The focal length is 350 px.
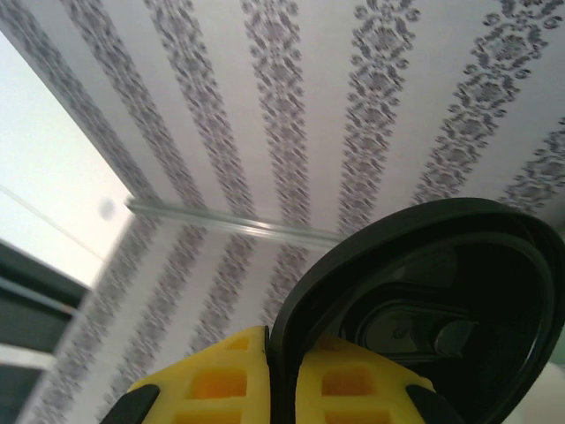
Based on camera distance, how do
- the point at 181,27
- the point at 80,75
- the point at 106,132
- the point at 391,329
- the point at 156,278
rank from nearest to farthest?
the point at 391,329, the point at 181,27, the point at 80,75, the point at 106,132, the point at 156,278

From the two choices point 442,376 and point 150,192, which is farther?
point 150,192

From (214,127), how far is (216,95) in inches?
3.05

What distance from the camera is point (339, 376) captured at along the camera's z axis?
7.0 cm

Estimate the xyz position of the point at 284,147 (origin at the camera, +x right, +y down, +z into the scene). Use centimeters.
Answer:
(0.4, -12.1, 61.9)

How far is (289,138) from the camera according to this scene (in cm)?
59.5

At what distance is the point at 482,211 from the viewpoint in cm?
7.1

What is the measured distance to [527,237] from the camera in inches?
3.09

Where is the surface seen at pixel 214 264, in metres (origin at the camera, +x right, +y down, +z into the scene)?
(-0.168, 0.121, 0.861)

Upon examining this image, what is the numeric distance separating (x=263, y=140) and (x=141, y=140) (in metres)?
0.280

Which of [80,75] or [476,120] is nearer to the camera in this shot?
[476,120]

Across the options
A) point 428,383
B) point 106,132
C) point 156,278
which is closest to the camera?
point 428,383

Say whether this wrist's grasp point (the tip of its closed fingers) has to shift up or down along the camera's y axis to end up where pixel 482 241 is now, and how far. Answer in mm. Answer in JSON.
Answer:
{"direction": "up", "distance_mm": 30}

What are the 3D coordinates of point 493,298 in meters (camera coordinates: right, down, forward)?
(0.061, 0.024, 0.100)

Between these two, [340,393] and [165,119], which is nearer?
[340,393]

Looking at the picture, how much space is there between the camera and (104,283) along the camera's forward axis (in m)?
0.866

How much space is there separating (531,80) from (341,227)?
1.564 ft

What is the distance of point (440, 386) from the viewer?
0.110m

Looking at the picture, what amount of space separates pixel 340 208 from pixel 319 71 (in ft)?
1.111

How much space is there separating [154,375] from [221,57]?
19.47 inches

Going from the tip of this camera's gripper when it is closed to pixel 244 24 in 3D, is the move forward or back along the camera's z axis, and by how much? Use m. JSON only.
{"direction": "forward", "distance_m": 0.339}

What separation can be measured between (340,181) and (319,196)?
0.251 feet

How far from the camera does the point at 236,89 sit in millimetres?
531

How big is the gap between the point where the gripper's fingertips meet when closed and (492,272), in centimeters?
6.0

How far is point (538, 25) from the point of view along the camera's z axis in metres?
0.347

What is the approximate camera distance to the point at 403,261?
0.233ft

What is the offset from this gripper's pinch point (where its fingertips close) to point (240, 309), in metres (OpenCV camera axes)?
(-0.098, 0.181, 0.707)
